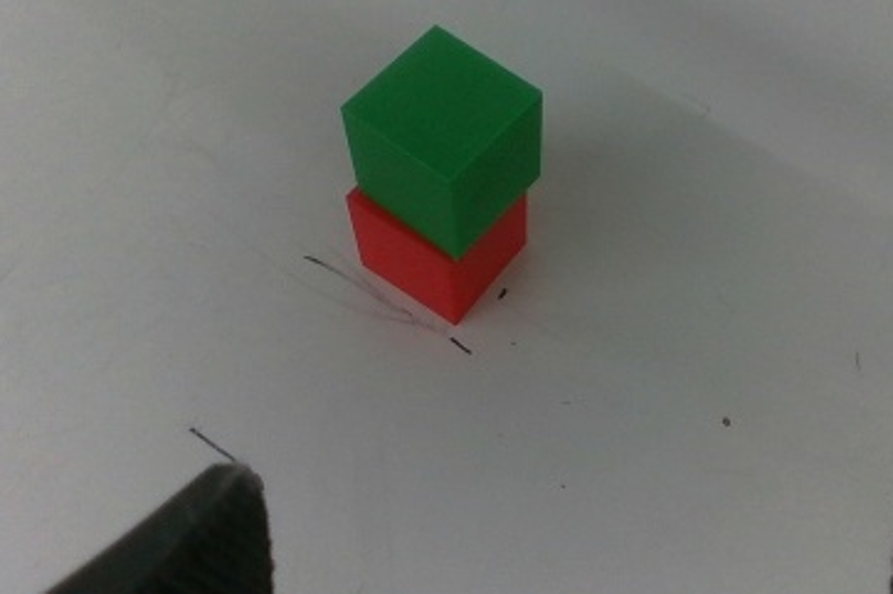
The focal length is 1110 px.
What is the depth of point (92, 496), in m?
0.410
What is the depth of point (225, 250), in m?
0.470
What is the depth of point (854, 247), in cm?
46.4
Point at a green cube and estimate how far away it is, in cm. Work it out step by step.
Position in the image: (442, 122)
Opposite edges: (378, 74), (514, 200)
Size in the image = √((514 − 378)² + (200 − 74)²) = 185 px
Real size ≈ 6.7 cm
Depth = focal length × real size / size in the image = 1110 × 6.7 / 185 = 40.2 cm
